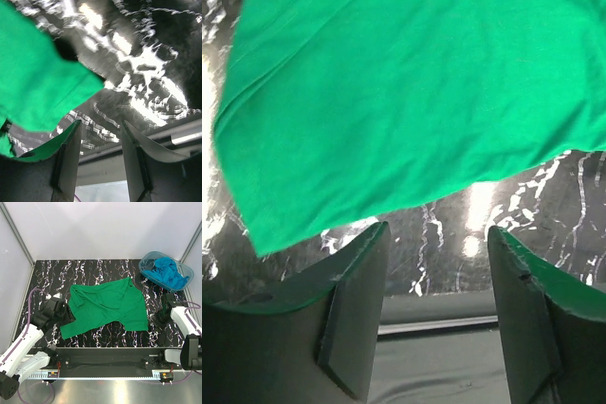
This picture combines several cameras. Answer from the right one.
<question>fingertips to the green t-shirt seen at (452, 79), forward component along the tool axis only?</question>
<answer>0.148 m</answer>
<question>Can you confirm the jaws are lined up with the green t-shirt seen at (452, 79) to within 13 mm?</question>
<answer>no</answer>
